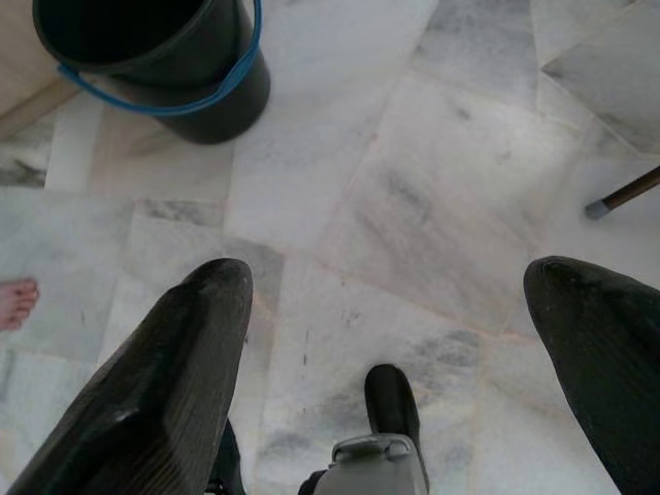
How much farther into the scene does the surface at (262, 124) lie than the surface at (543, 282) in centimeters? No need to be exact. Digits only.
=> 68
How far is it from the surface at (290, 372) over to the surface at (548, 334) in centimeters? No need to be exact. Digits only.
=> 62
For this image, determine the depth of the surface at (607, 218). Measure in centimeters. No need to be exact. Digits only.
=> 64
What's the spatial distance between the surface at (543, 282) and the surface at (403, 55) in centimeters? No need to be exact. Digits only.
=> 74
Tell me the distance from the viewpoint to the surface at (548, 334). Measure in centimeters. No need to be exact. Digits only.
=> 9
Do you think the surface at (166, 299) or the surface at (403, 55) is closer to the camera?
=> surface at (166, 299)
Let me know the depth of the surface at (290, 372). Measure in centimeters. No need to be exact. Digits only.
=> 67
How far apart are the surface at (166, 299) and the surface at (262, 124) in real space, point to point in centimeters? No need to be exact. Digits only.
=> 74
